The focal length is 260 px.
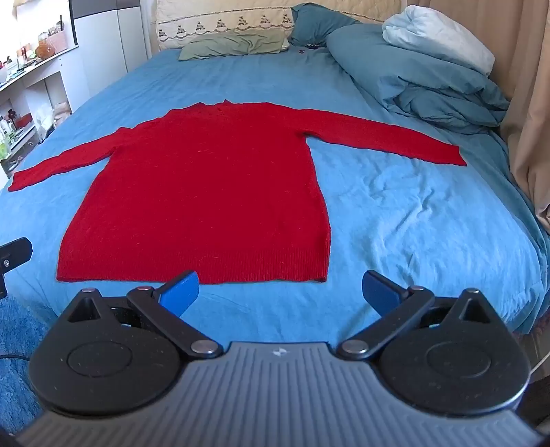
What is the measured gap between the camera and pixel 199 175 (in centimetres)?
47.5

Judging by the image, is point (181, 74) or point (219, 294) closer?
point (219, 294)

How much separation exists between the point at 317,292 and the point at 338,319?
4.5 cm

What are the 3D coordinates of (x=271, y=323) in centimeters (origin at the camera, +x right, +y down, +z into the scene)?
(-1.0, 12.5, 28.3)

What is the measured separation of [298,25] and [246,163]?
4.762 feet

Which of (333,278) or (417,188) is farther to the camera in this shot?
(417,188)

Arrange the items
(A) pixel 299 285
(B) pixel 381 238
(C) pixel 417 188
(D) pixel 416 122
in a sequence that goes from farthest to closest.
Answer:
(D) pixel 416 122 → (C) pixel 417 188 → (B) pixel 381 238 → (A) pixel 299 285

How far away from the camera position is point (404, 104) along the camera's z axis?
641 millimetres

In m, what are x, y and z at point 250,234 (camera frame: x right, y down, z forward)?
(-0.043, 0.024, 0.373)

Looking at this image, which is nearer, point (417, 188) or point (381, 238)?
point (381, 238)

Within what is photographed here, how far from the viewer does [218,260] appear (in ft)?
1.103

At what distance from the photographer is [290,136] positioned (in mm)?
571

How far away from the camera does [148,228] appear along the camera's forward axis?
1.239ft

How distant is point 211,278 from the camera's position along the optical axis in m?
0.316

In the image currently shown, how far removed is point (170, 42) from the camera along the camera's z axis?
1426mm

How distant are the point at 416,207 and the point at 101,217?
0.579 metres

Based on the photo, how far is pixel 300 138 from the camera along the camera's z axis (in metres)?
0.564

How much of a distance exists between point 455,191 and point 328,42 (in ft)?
3.708

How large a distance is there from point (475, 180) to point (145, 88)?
1282 millimetres

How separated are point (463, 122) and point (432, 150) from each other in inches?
10.53

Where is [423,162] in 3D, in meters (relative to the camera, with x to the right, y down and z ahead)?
(0.337, -0.129, 0.520)

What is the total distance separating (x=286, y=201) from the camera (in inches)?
16.87

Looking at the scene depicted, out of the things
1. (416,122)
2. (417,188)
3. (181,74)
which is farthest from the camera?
(181,74)
